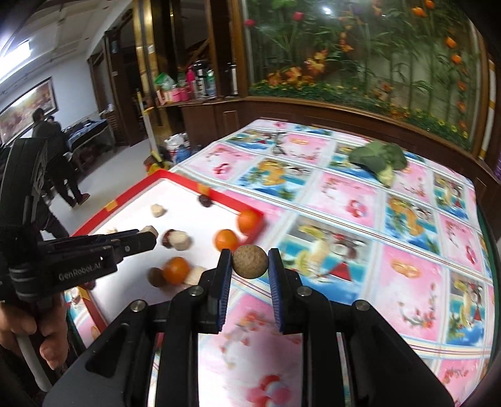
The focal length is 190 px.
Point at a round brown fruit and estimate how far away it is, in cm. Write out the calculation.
Position in the image: (250, 261)
Endpoints: (250, 244), (250, 279)
Apparent size = 279 - 244 = 35 px
Physical size ≈ 2.2 cm
Depth = focal length × physical size / apparent size = 190 × 2.2 / 35 = 11.9 cm
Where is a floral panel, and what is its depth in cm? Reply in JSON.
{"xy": [360, 63], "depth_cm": 74.8}
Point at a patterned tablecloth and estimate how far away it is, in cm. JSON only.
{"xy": [407, 250], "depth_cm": 20.1}
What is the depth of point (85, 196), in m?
1.768
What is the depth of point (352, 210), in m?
0.276
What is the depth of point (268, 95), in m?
1.183
